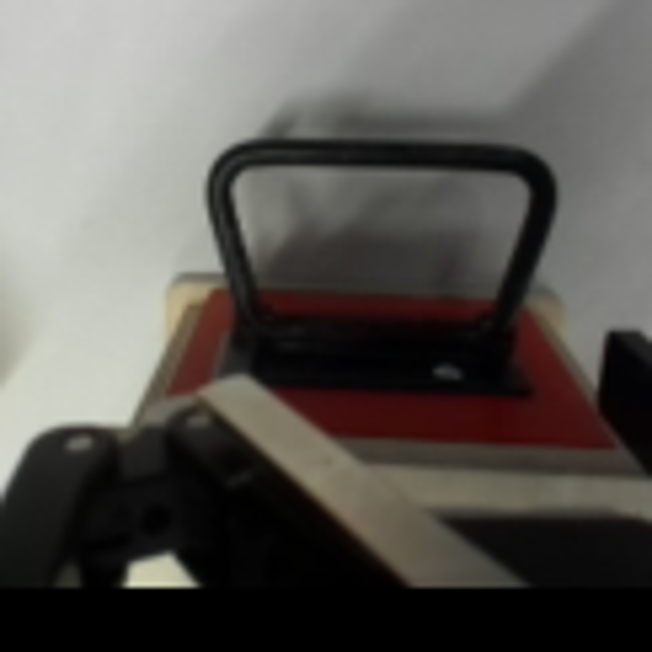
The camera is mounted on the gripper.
Which object lies further away from the lens, the drawer at <371, 355> or the black loop handle at <382, 189>? black loop handle
distance from camera to pixel <189, 531>? (in centimeters) Number only. 11.1
Based on this photo, what's the distance between the black loop handle at <382, 189> and the drawer at <371, 355>? (in centimeters) Number only. 7.0
